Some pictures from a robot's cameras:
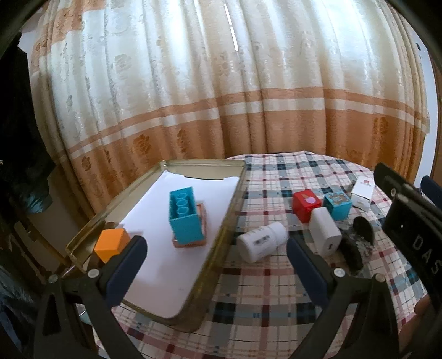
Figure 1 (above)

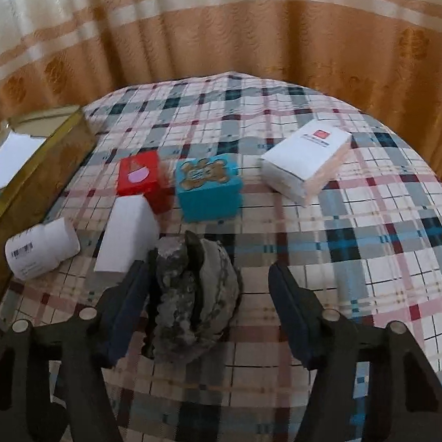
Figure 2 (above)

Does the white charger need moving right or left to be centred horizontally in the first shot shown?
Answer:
left
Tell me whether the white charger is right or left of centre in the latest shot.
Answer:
left
